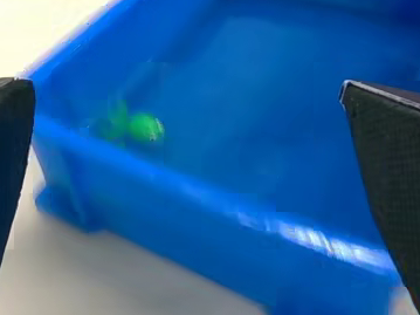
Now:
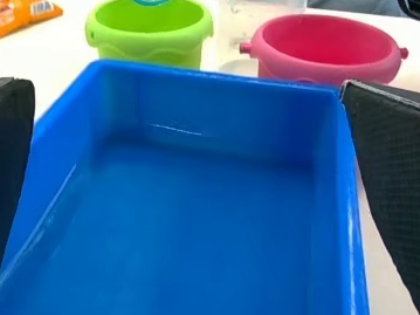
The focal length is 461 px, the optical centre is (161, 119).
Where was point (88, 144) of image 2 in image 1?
out of view
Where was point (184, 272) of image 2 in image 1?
[296, 92]
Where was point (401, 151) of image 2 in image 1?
on the gripper
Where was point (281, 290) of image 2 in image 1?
hidden
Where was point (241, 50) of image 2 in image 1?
out of view
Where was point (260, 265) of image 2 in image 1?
hidden
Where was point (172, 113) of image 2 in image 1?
out of view
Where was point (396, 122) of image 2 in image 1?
on the gripper
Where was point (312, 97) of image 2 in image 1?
out of view
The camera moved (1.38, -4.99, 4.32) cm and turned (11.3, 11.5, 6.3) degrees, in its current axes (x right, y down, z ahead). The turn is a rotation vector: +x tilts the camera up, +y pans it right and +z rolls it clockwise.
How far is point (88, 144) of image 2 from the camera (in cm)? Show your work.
Match in image 1: out of view, so can't triangulate
Depth by eye ≈ 34.6 cm
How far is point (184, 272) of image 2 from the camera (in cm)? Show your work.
Match in image 1: (296, 92)
Lens distortion: small
Corrected for the turn = (296, 92) rotated by (-11.3, -11.5, -6.3) degrees = (202, 174)
Disparity in y = 174 - 272 = -98 px
Pixels from centre = 174 - 119 = 55 px
Depth = (focal length * move down - pixels from centre * move ahead) / disparity = (461 * (-4.99) - 55 * 4.32) / (-98) = (-2300.39 - 237.6) / (-98) = -2537.99 / (-98) = 25.9 cm
